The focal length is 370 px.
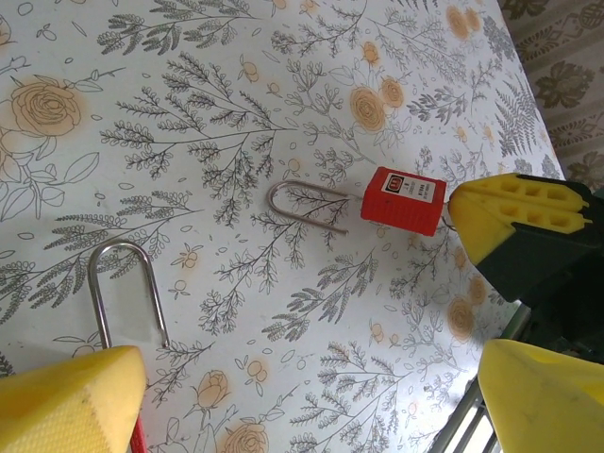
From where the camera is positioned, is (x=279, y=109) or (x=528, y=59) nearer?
(x=279, y=109)

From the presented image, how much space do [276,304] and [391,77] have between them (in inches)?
9.04

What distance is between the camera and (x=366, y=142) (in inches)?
11.64

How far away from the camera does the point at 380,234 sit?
0.944ft

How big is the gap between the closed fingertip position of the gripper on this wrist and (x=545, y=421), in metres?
0.050

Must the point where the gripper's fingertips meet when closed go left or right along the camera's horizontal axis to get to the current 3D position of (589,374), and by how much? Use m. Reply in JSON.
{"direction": "right", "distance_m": 0.054}

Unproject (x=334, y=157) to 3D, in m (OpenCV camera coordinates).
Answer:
(0.022, -0.052, 0.273)

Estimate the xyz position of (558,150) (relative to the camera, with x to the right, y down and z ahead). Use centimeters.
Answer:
(39.4, -11.9, 56.6)

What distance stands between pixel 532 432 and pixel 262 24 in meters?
0.268

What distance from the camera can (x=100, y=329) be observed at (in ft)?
0.552

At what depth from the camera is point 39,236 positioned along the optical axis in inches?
6.36

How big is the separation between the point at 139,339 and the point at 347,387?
5.46 inches

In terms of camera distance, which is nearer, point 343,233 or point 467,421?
point 343,233

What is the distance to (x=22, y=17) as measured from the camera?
172 mm

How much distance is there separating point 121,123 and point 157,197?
42mm

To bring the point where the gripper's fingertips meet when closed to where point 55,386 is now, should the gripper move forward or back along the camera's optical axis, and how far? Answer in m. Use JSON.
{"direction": "back", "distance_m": 0.023}

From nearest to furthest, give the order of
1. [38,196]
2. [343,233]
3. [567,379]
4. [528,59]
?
[567,379]
[38,196]
[343,233]
[528,59]

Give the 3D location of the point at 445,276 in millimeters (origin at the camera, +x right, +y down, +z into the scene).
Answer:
(126, 44, 328)

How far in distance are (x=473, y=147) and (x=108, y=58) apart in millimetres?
348

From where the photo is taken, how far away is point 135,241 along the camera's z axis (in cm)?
18.4

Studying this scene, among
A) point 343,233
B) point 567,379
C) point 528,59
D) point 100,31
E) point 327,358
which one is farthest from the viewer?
point 528,59

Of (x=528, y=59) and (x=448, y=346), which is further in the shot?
(x=528, y=59)

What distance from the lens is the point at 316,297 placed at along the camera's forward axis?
24.3 cm

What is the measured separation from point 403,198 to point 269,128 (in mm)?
99

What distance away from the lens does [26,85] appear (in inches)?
6.62

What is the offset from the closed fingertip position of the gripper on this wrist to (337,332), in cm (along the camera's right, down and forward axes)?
(2.0, 3.7, 15.4)

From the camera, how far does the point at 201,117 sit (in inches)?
8.51
